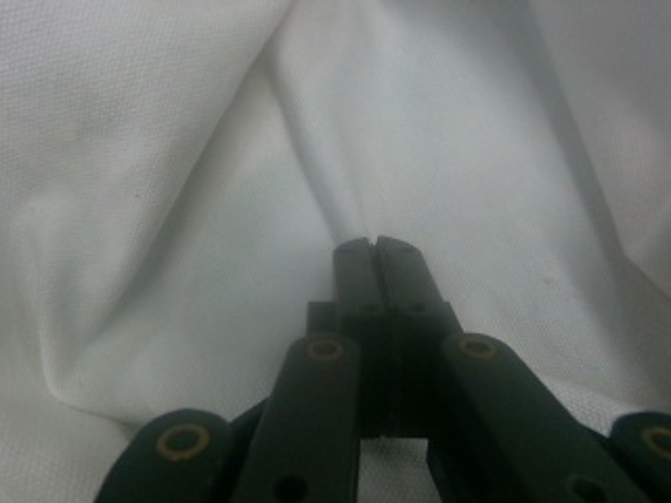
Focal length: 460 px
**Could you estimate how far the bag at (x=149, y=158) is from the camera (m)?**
About 0.116 m.

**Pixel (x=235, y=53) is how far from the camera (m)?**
About 0.123 m.

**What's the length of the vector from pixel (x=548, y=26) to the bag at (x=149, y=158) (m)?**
About 0.130 m.

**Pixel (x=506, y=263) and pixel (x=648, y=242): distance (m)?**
About 0.038 m.

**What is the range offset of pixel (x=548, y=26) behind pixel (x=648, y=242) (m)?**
About 0.022 m.

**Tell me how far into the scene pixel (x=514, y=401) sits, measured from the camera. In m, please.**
About 0.062 m.

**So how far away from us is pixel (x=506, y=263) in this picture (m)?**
About 0.140 m.

